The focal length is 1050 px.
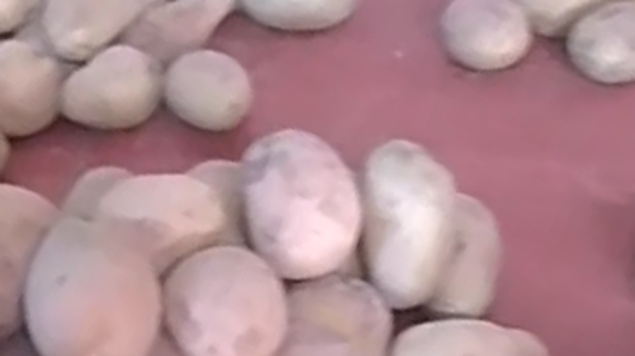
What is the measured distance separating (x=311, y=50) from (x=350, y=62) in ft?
0.099

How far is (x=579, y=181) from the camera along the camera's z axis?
0.602m

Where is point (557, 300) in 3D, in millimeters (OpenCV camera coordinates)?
(117, 61, 534)

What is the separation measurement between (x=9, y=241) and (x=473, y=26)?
13.57 inches

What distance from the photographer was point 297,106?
651mm

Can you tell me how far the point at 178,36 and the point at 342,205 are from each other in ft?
0.802

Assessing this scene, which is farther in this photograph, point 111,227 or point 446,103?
point 446,103

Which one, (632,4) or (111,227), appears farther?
(632,4)

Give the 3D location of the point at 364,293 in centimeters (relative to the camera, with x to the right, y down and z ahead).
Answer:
(2.0, 5.1, 47.1)

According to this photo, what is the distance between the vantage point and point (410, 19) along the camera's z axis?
2.430ft

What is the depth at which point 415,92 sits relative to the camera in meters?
0.671

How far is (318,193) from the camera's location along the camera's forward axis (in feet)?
1.542

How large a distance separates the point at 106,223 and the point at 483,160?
261 mm

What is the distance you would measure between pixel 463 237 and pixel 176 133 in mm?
222

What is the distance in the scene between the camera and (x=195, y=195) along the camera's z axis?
474 millimetres

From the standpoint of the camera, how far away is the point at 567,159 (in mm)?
621

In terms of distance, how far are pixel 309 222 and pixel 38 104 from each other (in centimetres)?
24.2

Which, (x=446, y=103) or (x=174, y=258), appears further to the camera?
(x=446, y=103)

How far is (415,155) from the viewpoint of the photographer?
0.491 meters

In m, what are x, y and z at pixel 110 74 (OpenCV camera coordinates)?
(-0.125, -0.063, 0.629)

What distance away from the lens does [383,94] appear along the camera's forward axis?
668 mm
